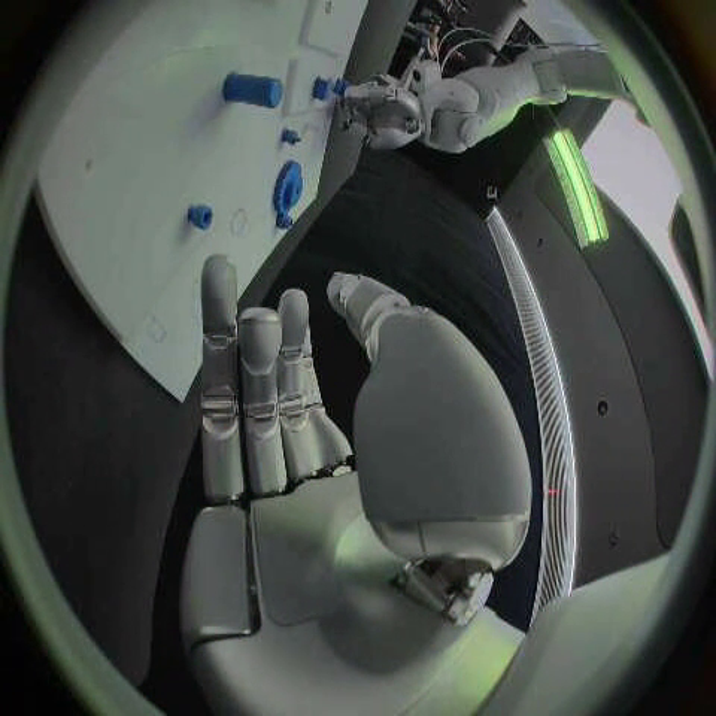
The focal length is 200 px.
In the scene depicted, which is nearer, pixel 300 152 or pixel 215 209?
pixel 215 209

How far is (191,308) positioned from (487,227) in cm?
306.1

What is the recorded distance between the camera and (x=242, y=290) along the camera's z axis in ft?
0.741

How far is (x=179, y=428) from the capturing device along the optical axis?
181 mm

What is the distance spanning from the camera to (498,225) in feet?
6.544

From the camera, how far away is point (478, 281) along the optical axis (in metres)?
1.505

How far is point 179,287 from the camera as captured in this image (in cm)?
11.8

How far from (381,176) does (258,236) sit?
174.0cm

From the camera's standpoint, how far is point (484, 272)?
1615 mm

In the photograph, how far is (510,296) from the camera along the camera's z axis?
174.5 centimetres

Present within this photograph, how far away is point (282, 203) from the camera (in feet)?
0.711

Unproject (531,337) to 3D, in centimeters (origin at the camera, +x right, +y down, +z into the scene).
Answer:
(173.3, -14.3, 148.7)

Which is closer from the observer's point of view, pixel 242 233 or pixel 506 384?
pixel 242 233

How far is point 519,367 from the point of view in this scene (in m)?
1.400

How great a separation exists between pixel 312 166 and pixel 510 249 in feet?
8.486

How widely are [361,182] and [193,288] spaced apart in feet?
5.258

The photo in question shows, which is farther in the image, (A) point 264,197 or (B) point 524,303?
(B) point 524,303

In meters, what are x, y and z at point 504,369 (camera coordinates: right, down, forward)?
(1.173, 0.080, 1.290)

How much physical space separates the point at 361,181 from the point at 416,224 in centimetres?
51.4

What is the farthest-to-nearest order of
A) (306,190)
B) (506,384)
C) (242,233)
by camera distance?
(506,384) → (306,190) → (242,233)

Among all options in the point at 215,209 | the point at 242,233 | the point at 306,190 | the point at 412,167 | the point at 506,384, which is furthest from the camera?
the point at 412,167

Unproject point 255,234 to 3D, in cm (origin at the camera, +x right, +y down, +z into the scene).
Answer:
(-11.6, -11.6, 20.7)

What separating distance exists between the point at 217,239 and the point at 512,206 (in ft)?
9.855
